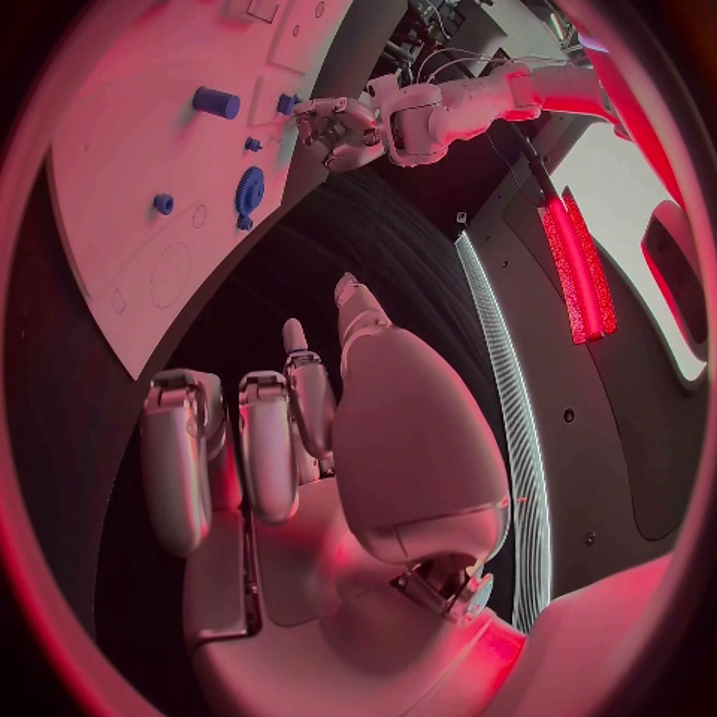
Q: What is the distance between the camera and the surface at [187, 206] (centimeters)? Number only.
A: 15.0
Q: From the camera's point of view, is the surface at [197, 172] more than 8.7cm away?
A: yes
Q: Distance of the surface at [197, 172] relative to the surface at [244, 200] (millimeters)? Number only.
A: 95
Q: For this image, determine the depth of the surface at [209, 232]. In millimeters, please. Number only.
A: 209
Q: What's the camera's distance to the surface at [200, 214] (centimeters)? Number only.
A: 17.6
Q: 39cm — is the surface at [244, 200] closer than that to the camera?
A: yes
